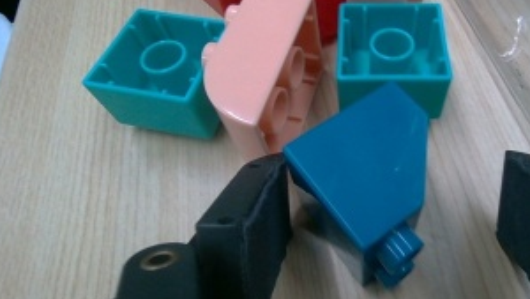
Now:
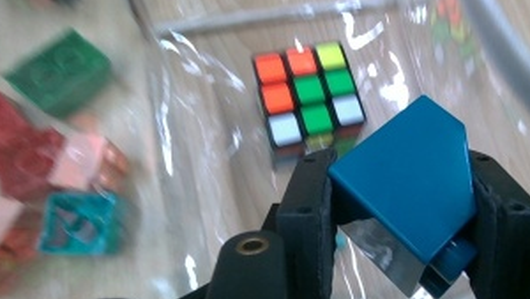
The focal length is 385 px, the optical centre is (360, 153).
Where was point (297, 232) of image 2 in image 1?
on the gripper
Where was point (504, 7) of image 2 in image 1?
out of view
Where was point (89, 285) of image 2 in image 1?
hidden
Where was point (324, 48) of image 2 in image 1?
out of view
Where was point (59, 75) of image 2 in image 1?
out of view
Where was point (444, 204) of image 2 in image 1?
on the gripper
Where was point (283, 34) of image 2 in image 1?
out of view
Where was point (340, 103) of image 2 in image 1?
out of view
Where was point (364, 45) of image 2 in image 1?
out of view
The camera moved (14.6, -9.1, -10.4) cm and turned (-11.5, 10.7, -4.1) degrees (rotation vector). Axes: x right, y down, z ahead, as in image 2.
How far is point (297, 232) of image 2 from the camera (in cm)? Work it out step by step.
In image 1: it moves with the camera, so can't triangulate
Depth by eye ≈ 7.2 cm
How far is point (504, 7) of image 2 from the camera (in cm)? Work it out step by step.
In image 1: out of view, so can't triangulate
Depth by eye ≈ 34.6 cm
